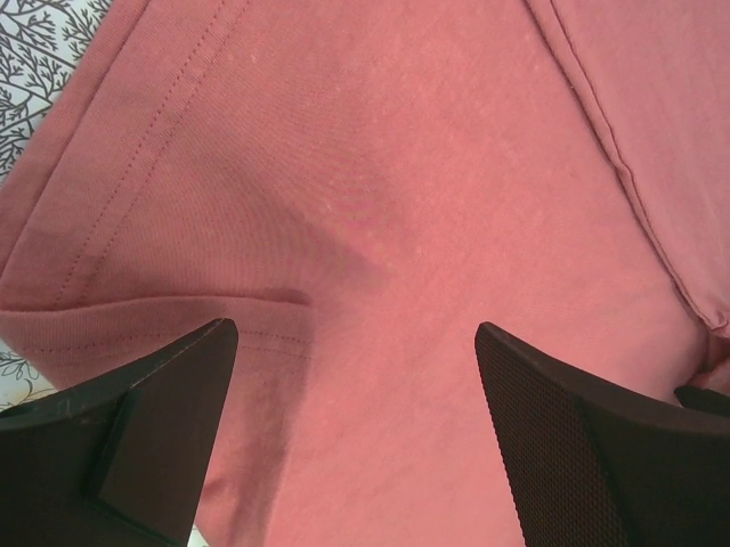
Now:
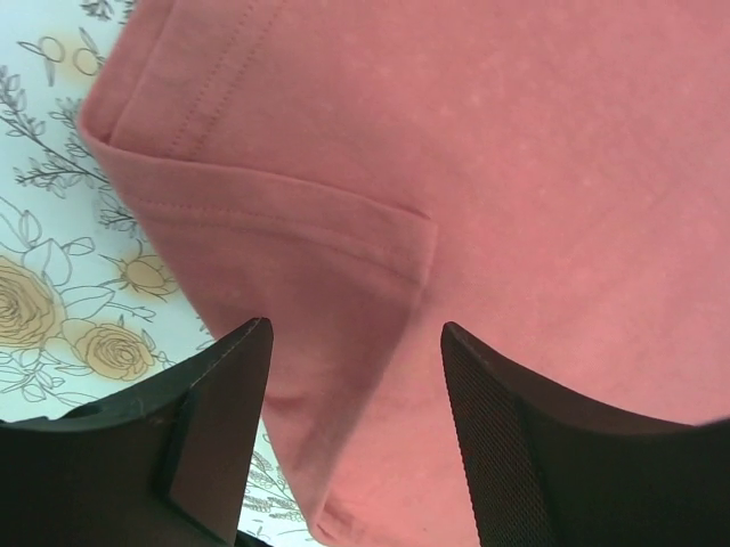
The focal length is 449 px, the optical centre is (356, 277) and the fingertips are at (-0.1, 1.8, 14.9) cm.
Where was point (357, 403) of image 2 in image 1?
[276, 471]
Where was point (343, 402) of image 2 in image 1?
[264, 473]
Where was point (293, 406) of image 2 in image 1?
[215, 489]
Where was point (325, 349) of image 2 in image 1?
[238, 431]
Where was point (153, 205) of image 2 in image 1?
[55, 353]
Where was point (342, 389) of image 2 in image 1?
[260, 461]
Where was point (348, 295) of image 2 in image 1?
[251, 383]
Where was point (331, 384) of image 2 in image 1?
[248, 459]
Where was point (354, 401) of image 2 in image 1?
[273, 470]
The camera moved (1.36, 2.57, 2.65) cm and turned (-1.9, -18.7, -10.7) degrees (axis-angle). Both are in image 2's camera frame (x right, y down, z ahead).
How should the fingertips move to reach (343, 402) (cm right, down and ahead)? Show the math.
Match in image 1: (264, 473)
Lens distortion: small
Without the rotation = (264, 473) rotated by (1.9, 18.7, 10.7) degrees = (379, 445)
Shift in y = 445 − 402 = 43 px
Pixels from centre = 445 − 277 = 168 px
Depth = (focal length × move down − pixels from centre × move ahead) / shift = (449 × 2.57 − 168 × 2.65) / 43 = (1153.93 − 445.2) / 43 = 708.73 / 43 = 16.5 cm
Right of the camera = (x − centre x) × depth / focal length = (343 − 356) × 16.5 / 449 = -0.5 cm
Down from the camera = (y − centre y) × depth / focal length = (402 − 277) × 16.5 / 449 = 4.6 cm
From the fingertips = (right, down, depth) − fingertips = (-0.5, 4.6, 16.5) − (-0.1, 1.8, 14.9) = (-0.4, 2.8, 1.6) cm
Is that point where the fingertips would close? no
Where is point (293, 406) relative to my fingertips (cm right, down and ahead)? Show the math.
Match in image 1: (215, 489)
Lens distortion: small
Without the rotation = (215, 489) rotated by (1.9, 18.7, 10.7) degrees = (333, 445)
Shift in x = 333 − 293 = 40 px
Pixels from centre = 333 − 356 = -23 px
Depth = (focal length × move right − pixels from centre × move ahead) / shift = (449 × 1.36 − (-23) × 2.65) / 40 = (610.64 − (-60.95)) / 40 = 671.59 / 40 = 16.8 cm
Right of the camera = (x − centre x) × depth / focal length = (293 − 356) × 16.8 / 449 = -2.4 cm
Down from the camera = (y − centre y) × depth / focal length = (406 − 277) × 16.8 / 449 = 4.8 cm
From the fingertips = (right, down, depth) − fingertips = (-2.4, 4.8, 16.8) − (-0.1, 1.8, 14.9) = (-2.3, 3.0, 1.9) cm
Is that point where the fingertips would close? no
